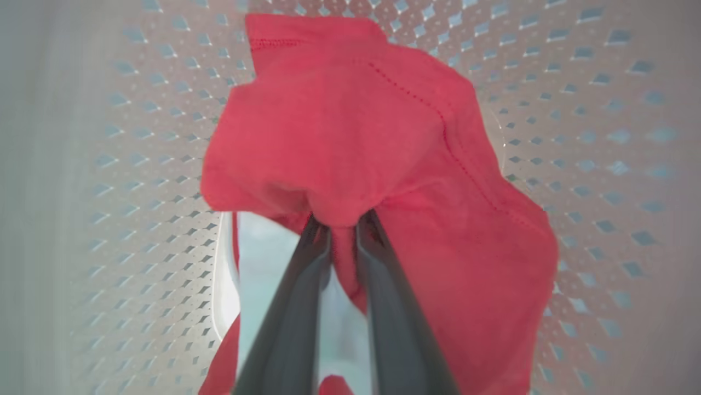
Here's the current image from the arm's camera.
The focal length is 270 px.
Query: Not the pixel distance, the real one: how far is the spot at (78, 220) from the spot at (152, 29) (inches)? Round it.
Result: 4
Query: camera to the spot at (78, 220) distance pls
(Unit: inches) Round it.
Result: 4
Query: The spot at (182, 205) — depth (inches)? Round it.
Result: 7
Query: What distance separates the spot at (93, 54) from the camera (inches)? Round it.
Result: 4
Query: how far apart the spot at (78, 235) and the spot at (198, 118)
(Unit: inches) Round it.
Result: 3
